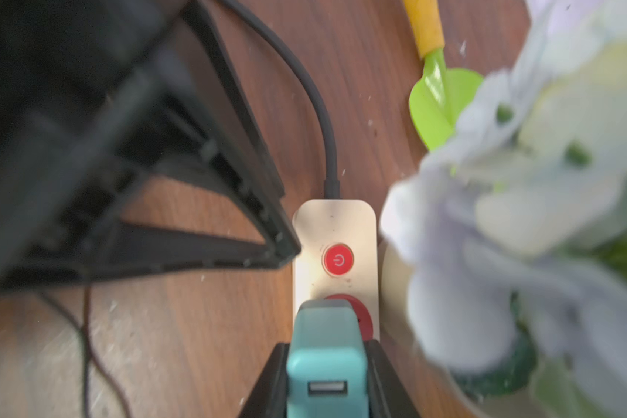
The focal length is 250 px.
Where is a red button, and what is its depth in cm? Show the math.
Pixel: (339, 254)
Edge pixels: (324, 267), (352, 253)
Span in pixels = √((352 - 324)² + (267 - 253)²) = 31 px
Actual span ≈ 1.6 cm
Distance from the camera = focal length · actual span / span in pixels = 250 · 1.6 / 31 = 12.9 cm
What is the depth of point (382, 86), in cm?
18.5
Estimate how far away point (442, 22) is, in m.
0.203
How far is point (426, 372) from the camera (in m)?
0.172
